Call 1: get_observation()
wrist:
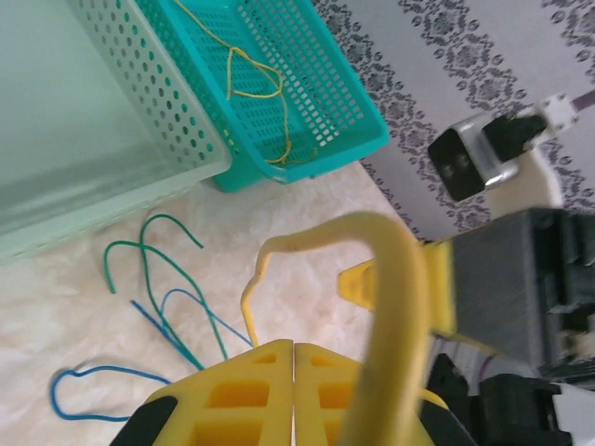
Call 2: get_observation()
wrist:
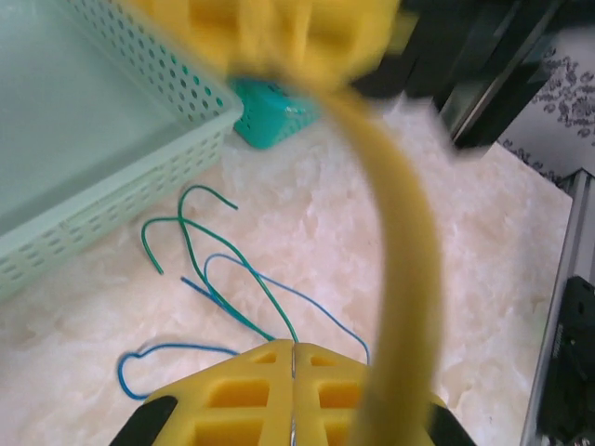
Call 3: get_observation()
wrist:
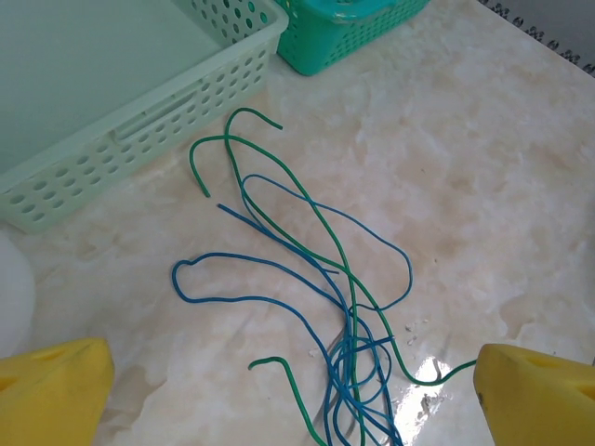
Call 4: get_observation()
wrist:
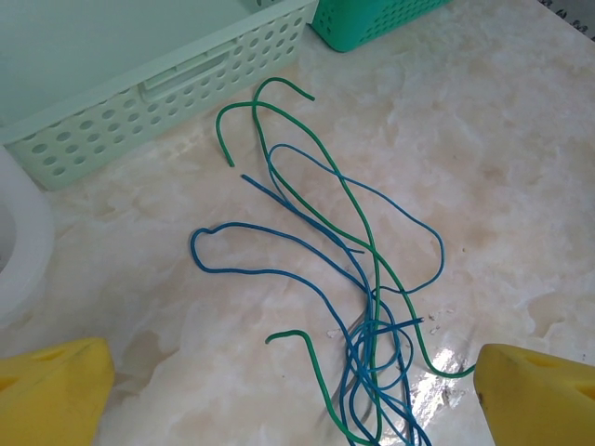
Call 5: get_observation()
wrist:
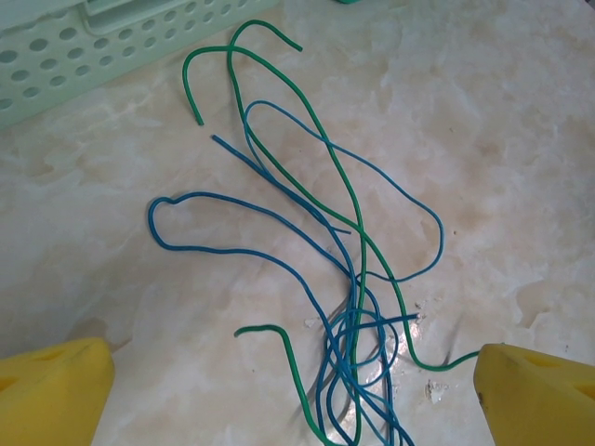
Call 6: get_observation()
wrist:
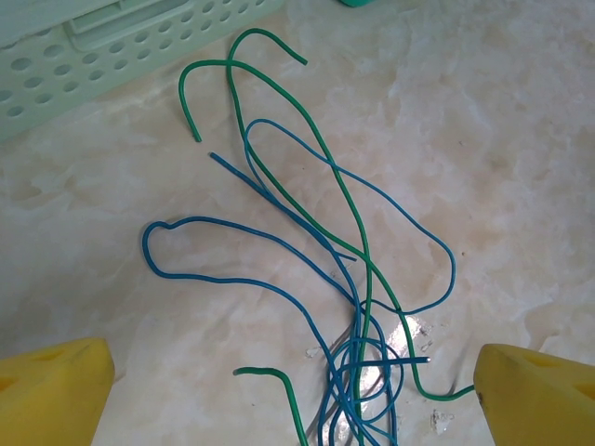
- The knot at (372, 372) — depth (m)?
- Approx. 0.227 meters.
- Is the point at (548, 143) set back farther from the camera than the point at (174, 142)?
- Yep.
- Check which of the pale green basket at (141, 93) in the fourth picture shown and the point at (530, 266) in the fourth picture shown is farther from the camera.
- The point at (530, 266) in the fourth picture shown.
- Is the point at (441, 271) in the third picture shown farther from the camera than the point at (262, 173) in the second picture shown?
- Nope.
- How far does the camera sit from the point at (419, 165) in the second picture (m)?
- Approx. 0.452 meters.
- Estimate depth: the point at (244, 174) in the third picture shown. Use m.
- Approx. 0.317 meters.
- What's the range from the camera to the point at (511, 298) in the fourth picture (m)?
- Approx. 0.293 meters.
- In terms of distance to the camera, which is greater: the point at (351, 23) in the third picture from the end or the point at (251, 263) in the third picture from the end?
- The point at (351, 23) in the third picture from the end.
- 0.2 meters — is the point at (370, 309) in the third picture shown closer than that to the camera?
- Nope.
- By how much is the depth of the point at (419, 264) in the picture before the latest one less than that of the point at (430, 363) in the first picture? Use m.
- 0.264 meters.
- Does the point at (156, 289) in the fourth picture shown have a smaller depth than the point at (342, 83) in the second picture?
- Nope.
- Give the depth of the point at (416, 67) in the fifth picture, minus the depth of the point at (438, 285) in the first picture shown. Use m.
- 0.177 meters.
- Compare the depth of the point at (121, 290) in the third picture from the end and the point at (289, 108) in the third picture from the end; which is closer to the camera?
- The point at (121, 290) in the third picture from the end.
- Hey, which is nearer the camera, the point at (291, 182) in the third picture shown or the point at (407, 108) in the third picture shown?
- The point at (291, 182) in the third picture shown.
